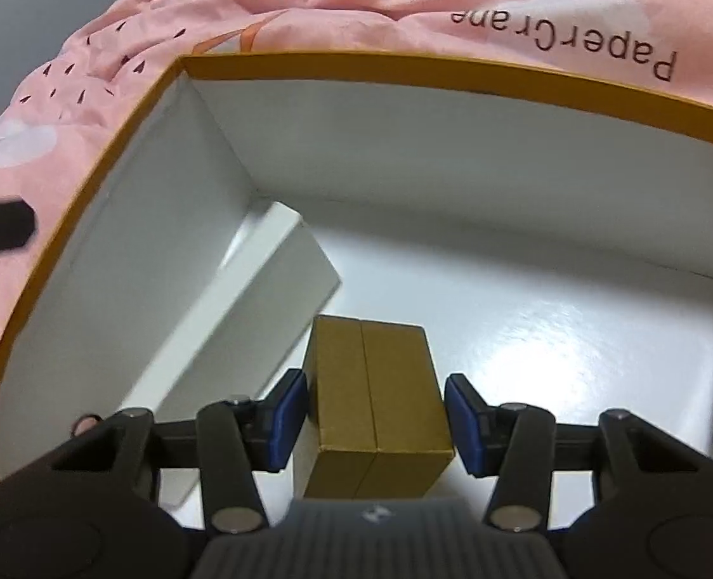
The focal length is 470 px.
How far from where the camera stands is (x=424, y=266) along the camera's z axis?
254 mm

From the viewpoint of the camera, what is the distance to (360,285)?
0.259 metres

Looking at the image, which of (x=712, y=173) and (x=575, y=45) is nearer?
(x=712, y=173)

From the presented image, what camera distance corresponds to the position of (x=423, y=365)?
0.147 meters

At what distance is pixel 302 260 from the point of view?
227 millimetres

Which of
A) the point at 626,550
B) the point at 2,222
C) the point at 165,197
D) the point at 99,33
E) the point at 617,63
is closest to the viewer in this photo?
the point at 626,550

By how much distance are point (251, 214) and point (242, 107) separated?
85mm

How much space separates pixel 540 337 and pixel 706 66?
0.229m

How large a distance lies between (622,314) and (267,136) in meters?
0.206

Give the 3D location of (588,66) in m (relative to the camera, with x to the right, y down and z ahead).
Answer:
(0.164, -0.157, 0.282)

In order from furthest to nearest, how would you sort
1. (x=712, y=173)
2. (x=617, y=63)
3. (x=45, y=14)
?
(x=45, y=14) → (x=617, y=63) → (x=712, y=173)

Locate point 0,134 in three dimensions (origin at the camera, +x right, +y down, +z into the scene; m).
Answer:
(-0.370, -0.154, 0.369)

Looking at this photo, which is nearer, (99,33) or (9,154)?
(9,154)

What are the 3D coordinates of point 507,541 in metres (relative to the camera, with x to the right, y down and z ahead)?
(0.018, 0.031, 0.050)

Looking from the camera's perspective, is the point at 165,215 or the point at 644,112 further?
the point at 165,215

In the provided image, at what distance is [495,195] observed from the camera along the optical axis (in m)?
0.222

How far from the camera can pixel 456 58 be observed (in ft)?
0.510

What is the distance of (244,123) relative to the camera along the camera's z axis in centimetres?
23.5

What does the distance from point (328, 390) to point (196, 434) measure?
0.050m

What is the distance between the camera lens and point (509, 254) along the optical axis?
9.58 inches

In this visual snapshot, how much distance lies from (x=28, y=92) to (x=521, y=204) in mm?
518

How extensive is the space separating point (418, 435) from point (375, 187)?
0.516ft

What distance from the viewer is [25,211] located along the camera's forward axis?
134 mm
